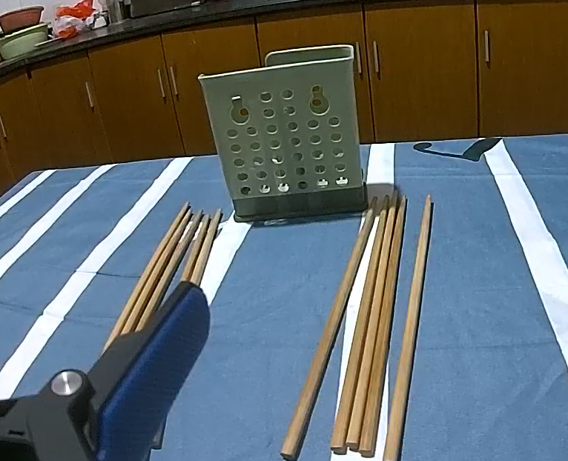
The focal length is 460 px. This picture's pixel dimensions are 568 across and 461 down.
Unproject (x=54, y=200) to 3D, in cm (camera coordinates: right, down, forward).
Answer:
(-31.8, -2.8, 56.8)

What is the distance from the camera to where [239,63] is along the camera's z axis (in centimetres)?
157.9

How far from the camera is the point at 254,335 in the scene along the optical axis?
1.021ft

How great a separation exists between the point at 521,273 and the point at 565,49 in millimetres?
1418

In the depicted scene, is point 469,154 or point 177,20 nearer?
point 469,154

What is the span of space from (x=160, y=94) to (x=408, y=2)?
1.004 metres

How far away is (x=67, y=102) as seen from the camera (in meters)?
1.837

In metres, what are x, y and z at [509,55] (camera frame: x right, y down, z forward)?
(0.761, -0.597, 1.344)

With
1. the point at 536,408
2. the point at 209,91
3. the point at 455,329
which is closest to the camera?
the point at 536,408

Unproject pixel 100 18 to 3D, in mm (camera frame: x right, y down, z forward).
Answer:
(-1040, -1050, 2105)

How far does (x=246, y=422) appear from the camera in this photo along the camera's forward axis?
0.812ft

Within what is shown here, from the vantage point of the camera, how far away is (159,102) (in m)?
1.733

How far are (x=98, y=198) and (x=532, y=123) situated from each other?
58.81 inches

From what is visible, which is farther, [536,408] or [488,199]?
[488,199]

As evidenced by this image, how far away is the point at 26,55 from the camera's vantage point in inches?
71.61

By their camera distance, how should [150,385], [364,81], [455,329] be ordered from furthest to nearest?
[364,81]
[455,329]
[150,385]

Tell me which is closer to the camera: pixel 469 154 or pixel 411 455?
pixel 411 455

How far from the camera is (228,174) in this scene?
427 millimetres

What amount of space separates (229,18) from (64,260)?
4.296 ft

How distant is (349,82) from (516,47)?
130.5cm

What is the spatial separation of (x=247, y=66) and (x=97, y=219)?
122.3cm

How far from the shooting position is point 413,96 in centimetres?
150.6

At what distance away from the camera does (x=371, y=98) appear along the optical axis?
1.545 m
